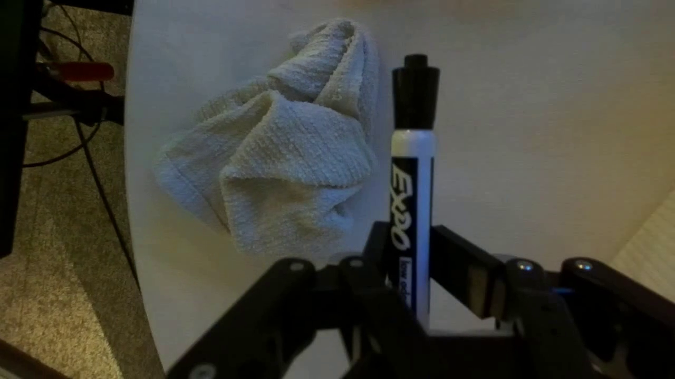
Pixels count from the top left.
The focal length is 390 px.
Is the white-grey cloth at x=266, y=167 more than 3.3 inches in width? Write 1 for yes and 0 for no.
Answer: 1
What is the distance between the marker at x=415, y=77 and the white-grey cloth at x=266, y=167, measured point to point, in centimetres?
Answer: roughly 13.6 centimetres
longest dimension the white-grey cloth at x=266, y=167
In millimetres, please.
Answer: roughly 164 millimetres
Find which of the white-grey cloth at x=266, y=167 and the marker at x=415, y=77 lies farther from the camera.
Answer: the white-grey cloth
